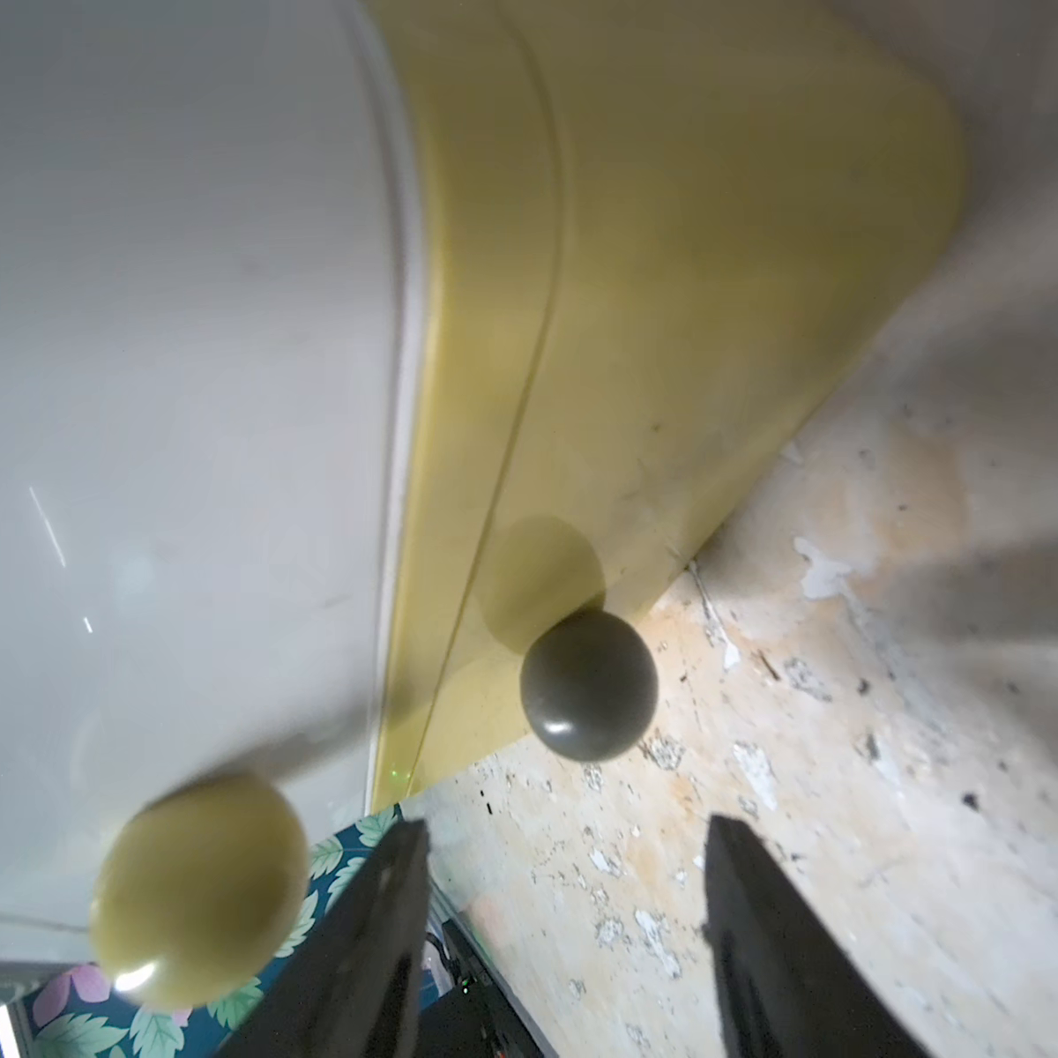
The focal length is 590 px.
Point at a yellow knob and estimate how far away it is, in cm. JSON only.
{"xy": [198, 892], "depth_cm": 8.3}
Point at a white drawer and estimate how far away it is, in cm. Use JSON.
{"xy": [44, 275], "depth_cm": 3.4}
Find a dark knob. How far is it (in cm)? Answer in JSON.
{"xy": [586, 685], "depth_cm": 11.3}
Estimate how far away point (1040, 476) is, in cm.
7.8
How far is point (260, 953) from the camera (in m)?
0.09
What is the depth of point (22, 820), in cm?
7.4
